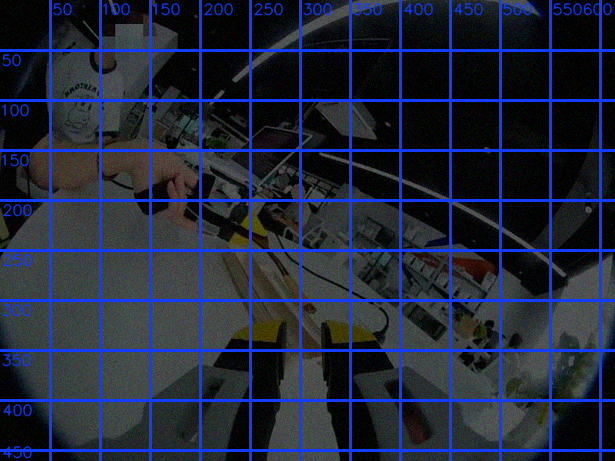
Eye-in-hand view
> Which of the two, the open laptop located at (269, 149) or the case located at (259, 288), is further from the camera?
Of the open laptop located at (269, 149) and the case located at (259, 288), the more remote from the camera is the open laptop.
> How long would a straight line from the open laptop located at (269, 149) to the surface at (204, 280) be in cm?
The real-world distance between the open laptop located at (269, 149) and the surface at (204, 280) is approximately 58.0 centimeters.
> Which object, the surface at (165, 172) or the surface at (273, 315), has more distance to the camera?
Checking the surface at (165, 172) against the surface at (273, 315), the farther from the camera turns out to be the surface at (273, 315).
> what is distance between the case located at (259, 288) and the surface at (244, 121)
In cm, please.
The surface at (244, 121) lies at a distance from the case located at (259, 288) of about 565.8 centimeters.
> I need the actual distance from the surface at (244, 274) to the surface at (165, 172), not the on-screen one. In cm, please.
The 3D distance between the surface at (244, 274) and the surface at (165, 172) comes to 17.5 centimeters.
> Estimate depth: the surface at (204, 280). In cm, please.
Relative to the camera, the surface at (204, 280) sits at a depth of 23.4 centimeters.
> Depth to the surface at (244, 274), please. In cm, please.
Seen from the camera, the surface at (244, 274) lies at a depth of 28.0 centimeters.
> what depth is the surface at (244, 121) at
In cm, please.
The distance from the camera to the surface at (244, 121) comes out to 479.8 centimeters.
